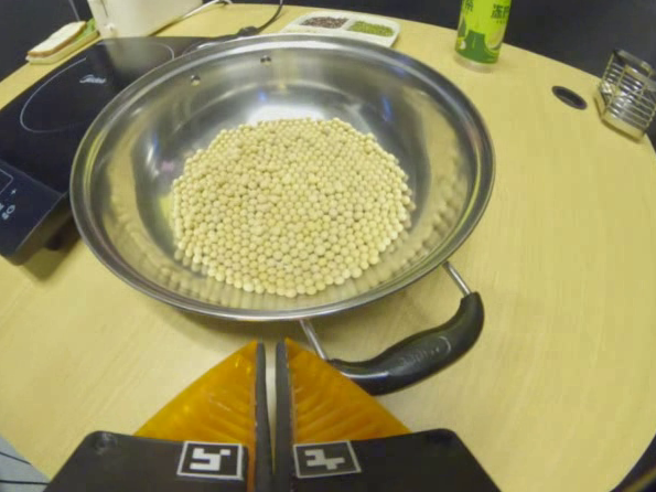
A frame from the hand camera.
Q: Would the spot at <278, 19> be farther from the viewpoint than the spot at <488, 376>? Answer yes or no.
A: yes
Q: dist the spot at <417, 29> to the pot at <279, 173>? No need to be exact. Write numbers in words.
A: four hundred fifty millimetres
Q: Figure out whether the pot at <279, 173> or the spot at <111, 0> is nearer the camera.
A: the pot at <279, 173>
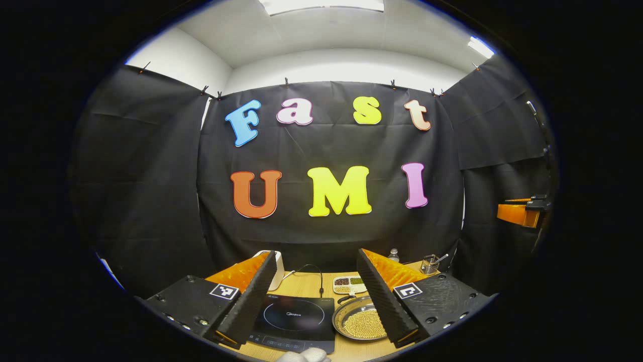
Q: Would the wooden table at <307, 284> be farther from the viewpoint than the spot at <278, 225>? Answer yes or no.
A: no
Q: dist the wooden table at <307, 284> to the utensil holder at <428, 264>? No need to be exact. Write numbers in words.
A: six hundred fifty-two millimetres
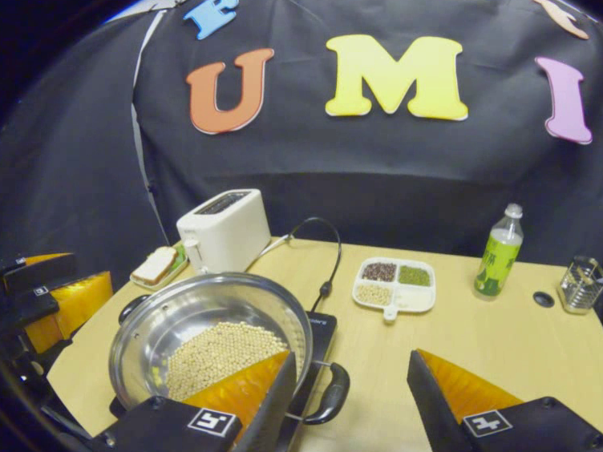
Q: Would the pot at <196, 323> be farther from the viewpoint than the spot at <366, 243>? Answer yes or no.
A: no
Q: dist the pot at <196, 323> to the cooktop at <321, 330>? No need to be exact. Write numbers in words.
A: one hundred eighty-four millimetres
